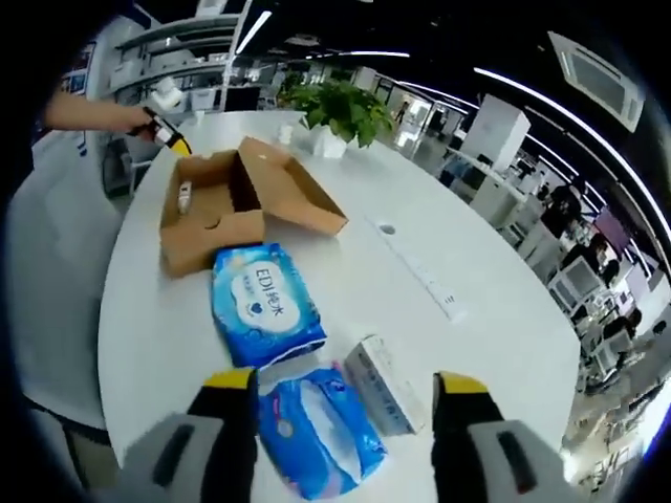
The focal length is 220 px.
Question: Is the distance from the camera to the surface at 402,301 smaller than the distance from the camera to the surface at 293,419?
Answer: No

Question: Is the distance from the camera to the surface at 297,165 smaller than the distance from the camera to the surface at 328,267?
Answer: No

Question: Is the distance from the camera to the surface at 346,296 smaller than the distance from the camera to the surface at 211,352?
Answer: No

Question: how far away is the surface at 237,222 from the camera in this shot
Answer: 10.6 inches

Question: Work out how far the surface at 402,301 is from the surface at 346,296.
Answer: 3.8 inches

